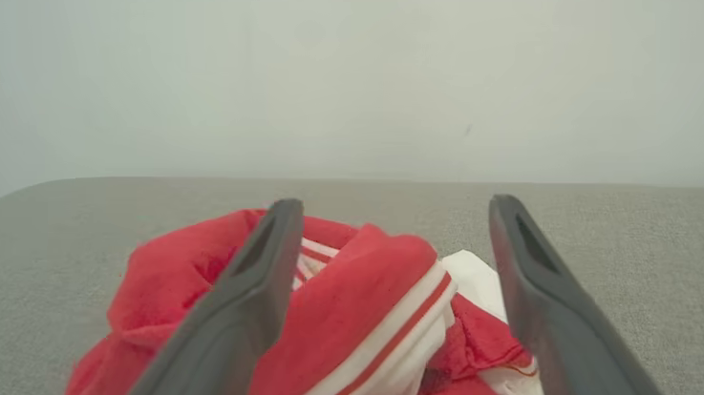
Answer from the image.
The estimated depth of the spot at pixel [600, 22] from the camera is 462 millimetres.
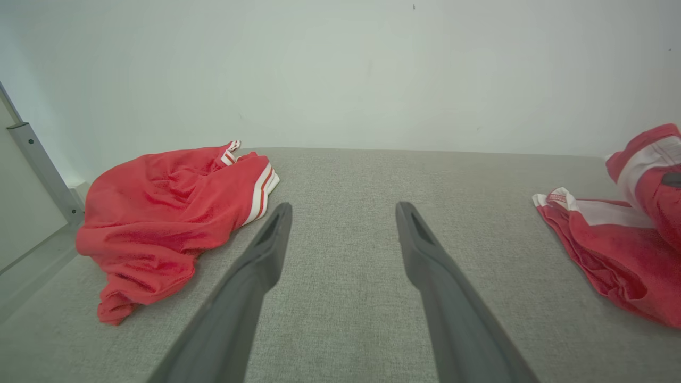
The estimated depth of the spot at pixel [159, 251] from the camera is 218 millimetres.
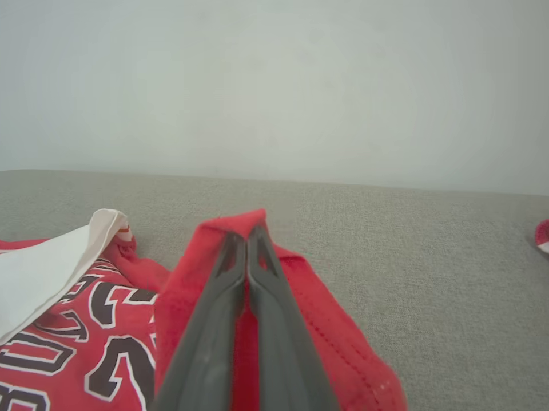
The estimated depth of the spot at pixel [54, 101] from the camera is 567 millimetres.
